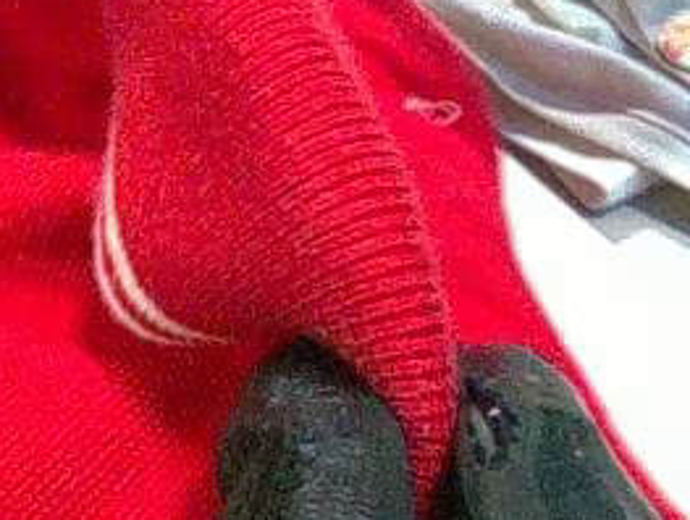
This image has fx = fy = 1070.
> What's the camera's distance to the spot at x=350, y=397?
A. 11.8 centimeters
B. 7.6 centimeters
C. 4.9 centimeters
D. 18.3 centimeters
B
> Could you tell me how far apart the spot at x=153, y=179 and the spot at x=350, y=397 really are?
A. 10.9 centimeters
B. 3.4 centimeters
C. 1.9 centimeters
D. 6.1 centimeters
B
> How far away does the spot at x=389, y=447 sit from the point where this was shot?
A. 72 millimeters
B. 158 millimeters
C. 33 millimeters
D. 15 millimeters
A
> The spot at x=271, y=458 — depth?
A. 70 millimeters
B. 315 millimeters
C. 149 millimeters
A
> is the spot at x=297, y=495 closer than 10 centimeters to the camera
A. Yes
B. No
A
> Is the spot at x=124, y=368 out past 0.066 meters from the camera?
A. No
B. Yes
B
